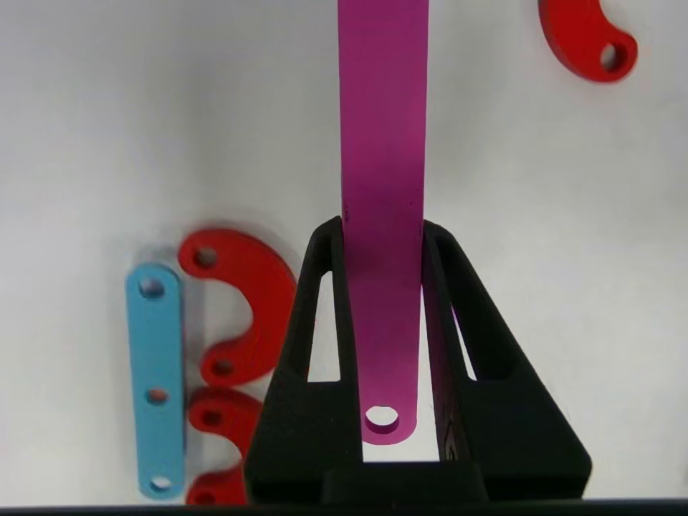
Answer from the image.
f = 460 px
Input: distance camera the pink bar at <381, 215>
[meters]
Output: 0.121 m
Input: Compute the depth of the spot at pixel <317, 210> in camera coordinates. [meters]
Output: 0.184 m
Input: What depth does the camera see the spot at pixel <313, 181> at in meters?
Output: 0.180 m
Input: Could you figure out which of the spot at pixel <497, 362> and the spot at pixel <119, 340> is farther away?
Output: the spot at pixel <119, 340>
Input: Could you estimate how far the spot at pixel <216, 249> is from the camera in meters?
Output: 0.178 m
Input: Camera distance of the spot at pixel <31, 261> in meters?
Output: 0.184 m
